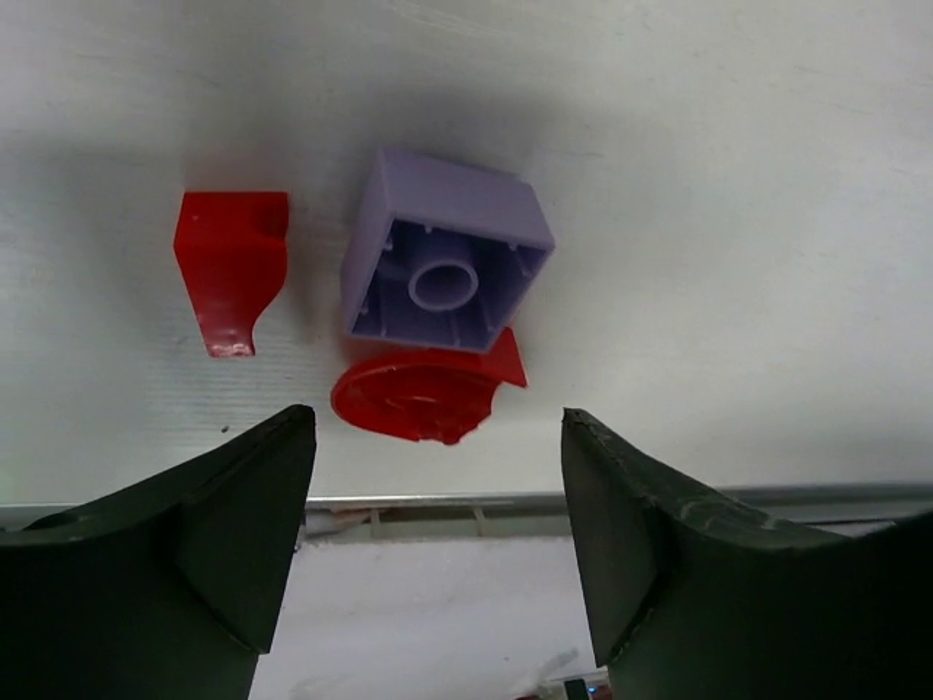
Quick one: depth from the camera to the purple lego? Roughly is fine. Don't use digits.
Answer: Ten centimetres.
